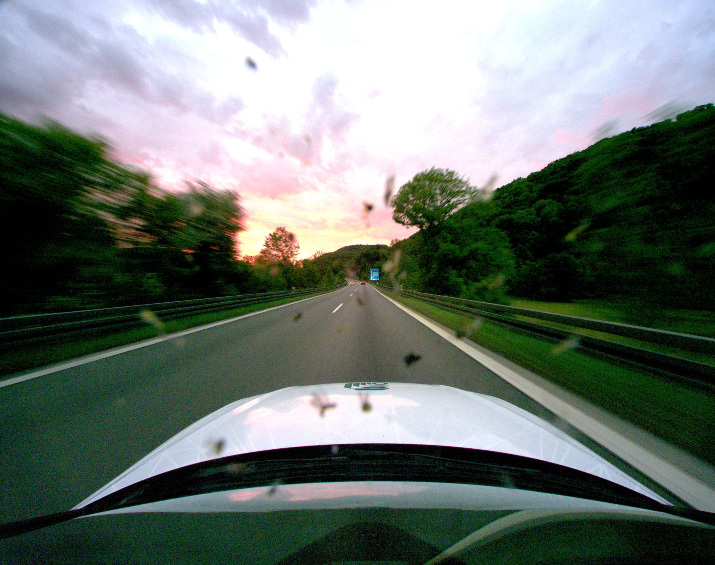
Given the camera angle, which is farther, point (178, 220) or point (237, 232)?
point (237, 232)

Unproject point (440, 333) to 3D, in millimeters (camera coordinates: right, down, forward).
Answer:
(2300, 1522, 7868)

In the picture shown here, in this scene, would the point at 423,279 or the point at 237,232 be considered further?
the point at 423,279

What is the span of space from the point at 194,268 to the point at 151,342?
11237 millimetres

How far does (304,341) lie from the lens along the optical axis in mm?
6961

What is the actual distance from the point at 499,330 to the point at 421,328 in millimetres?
2848

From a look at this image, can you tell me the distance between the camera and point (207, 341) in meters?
7.13

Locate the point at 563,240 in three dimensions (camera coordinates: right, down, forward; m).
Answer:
(8.84, -1.75, 11.77)

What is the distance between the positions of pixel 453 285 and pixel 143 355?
24016 mm

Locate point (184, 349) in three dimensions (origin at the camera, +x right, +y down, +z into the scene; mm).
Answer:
(-4111, 1575, 6199)

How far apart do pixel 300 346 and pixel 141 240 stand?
13038 mm

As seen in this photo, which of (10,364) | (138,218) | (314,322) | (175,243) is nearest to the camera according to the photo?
(10,364)

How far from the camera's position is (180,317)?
31.7 ft

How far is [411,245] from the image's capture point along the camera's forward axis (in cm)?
4500

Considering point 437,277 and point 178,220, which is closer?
point 178,220

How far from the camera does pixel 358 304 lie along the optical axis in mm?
18768

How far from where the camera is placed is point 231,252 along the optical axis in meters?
19.2

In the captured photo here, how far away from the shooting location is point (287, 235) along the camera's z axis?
47.3 metres

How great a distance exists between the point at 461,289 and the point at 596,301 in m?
13.1

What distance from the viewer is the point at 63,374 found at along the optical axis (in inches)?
183

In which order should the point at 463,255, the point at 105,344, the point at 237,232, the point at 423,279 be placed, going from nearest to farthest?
the point at 105,344 → the point at 237,232 → the point at 463,255 → the point at 423,279

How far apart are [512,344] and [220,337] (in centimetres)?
741

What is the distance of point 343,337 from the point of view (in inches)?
290
